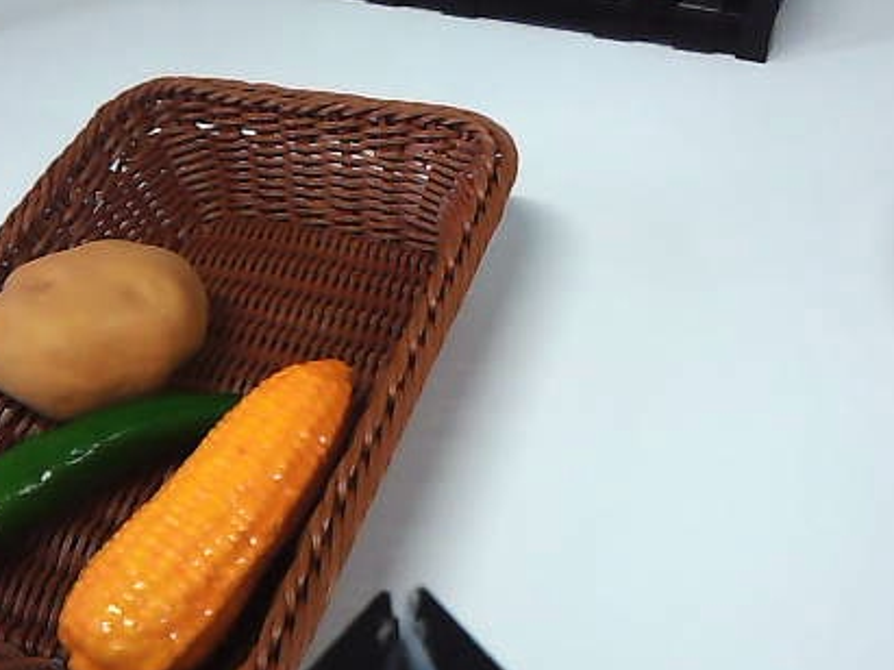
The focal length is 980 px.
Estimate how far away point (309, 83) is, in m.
0.577
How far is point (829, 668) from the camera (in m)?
0.327
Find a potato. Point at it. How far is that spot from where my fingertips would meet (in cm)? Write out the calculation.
Where the fingertips would meet: at (412, 663), depth ~ 12.3 cm
Potato: at (88, 323), depth ~ 35.8 cm
Forward = object depth - fingertip depth = 35.8 - 12.3 = 23.5 cm
Right of the fingertips ~ -11.6 cm
Down from the fingertips ~ -6.8 cm
Total distance = sqrt(forward**2 + right**2 + down**2) = sqrt(23.5**2 + (-11.6)**2 + (-6.8)**2) = 27.1 cm
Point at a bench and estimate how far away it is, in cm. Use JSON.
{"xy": [734, 477], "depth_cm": 37.8}
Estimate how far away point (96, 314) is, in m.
0.360
